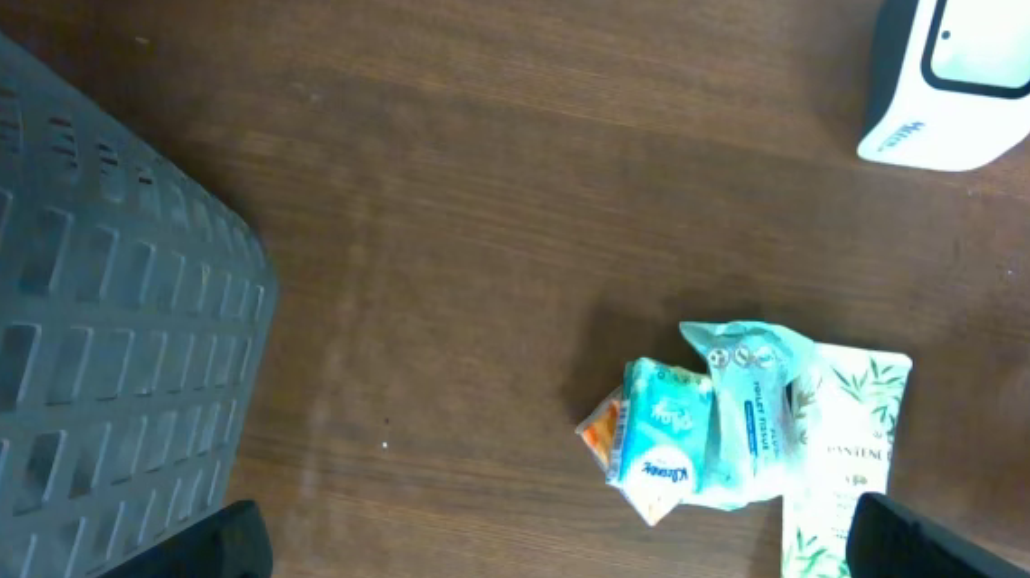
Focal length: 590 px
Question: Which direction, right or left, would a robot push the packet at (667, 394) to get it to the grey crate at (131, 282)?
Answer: left

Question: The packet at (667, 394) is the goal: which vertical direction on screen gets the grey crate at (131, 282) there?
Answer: down

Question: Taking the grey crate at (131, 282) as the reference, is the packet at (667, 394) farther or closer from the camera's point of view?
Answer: farther

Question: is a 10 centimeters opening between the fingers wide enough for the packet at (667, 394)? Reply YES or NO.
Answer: YES

